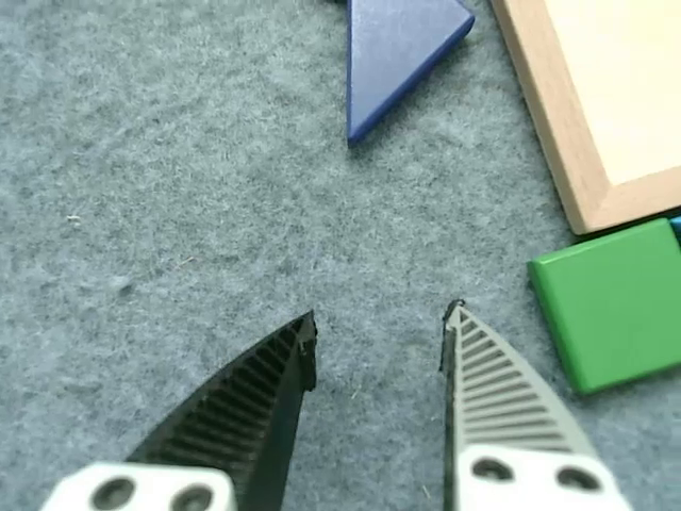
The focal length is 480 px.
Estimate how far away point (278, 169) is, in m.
0.136
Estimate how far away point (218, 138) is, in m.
0.138
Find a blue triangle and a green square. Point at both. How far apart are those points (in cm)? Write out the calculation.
Blue triangle: pixel (398, 37), depth ~ 12.8 cm
Green square: pixel (609, 290), depth ~ 11.7 cm
Offset across the image ~ 8.3 cm
Depth offset = 12.8 - 11.7 = 1.1 cm
Distance = sqrt(offset across the image**2 + depth offset**2) = sqrt(8.3**2 + 1.1**2) = 8.4 cm
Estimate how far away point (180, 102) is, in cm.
14.0
